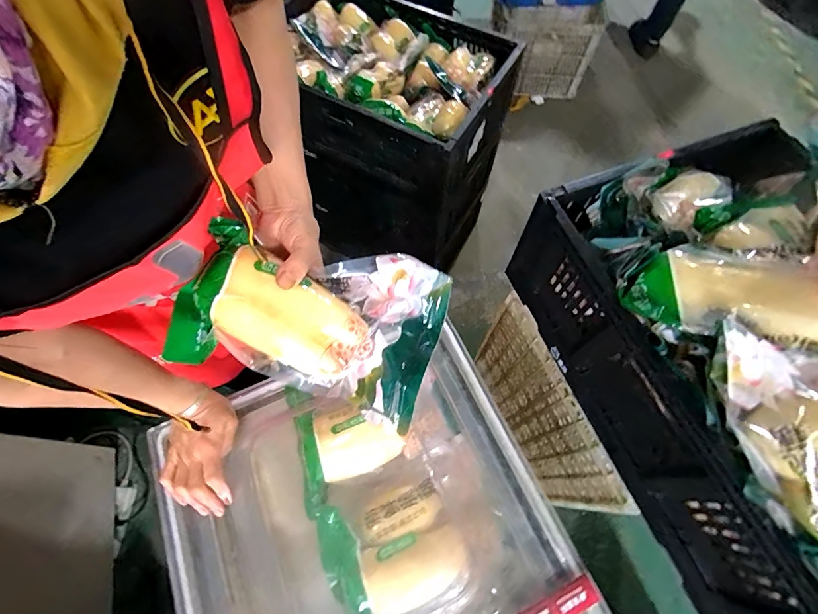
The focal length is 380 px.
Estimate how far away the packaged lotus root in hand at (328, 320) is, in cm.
39.1
